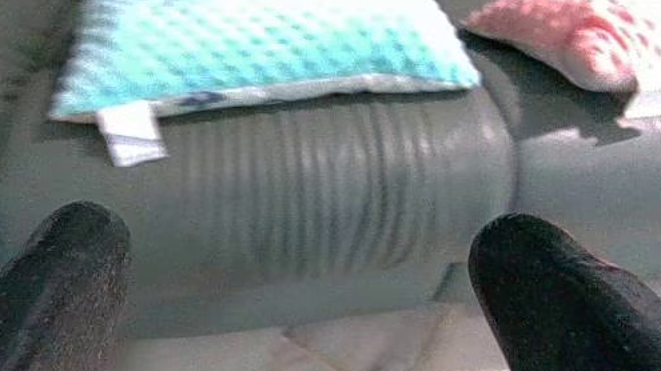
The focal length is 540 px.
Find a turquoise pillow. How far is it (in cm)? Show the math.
Location: (258, 32)
Edges: (56, 89), (436, 3)
Apparent size = √((436 − 56)² + (89 − 3)²) = 390 px
Physical size ≈ 41.6 cm
Distance = focal length × physical size / apparent size = 540 × 41.6 / 390 = 57.6 cm
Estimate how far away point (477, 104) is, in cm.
57.1
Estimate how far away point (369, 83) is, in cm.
55.5
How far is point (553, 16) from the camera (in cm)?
60.4
